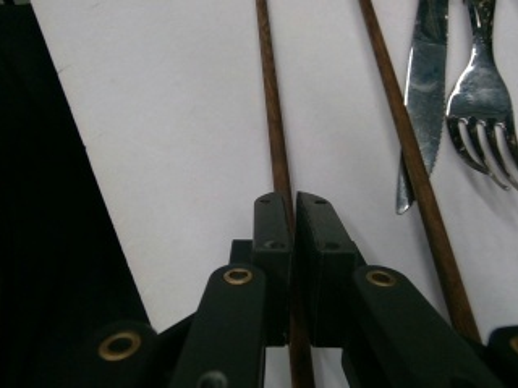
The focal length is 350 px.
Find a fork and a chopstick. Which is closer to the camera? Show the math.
Fork: at (479, 104), depth ≈ 13.4 cm
Chopstick: at (460, 311), depth ≈ 10.6 cm
Comparison: 10.6 < 13.4
Closer to the camera: chopstick
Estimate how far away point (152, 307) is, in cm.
12.0
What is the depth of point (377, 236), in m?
0.120
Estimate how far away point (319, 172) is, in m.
0.133
